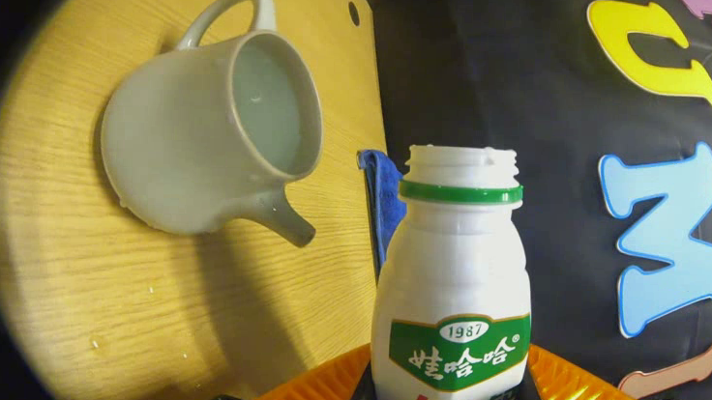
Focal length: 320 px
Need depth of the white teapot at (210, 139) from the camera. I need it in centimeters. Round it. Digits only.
8
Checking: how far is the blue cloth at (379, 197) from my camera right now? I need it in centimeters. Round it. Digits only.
39
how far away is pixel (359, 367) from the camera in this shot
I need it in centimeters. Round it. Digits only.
11
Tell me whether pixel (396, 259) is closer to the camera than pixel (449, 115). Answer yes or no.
yes
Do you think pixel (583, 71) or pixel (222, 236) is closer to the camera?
pixel (222, 236)
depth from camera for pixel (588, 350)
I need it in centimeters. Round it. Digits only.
37
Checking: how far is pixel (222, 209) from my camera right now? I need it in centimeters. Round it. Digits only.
11
